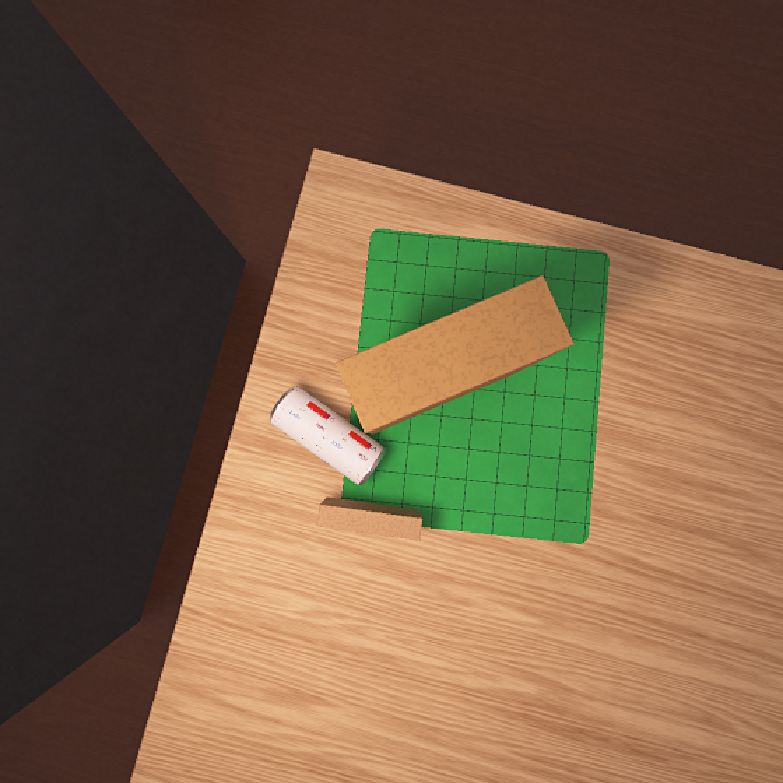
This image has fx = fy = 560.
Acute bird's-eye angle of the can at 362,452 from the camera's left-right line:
35 degrees
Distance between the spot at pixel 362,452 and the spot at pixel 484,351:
230 mm
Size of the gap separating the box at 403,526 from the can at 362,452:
21 mm
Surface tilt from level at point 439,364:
0 degrees
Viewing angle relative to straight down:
4 degrees
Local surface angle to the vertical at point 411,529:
90 degrees
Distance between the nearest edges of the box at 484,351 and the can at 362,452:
5 mm
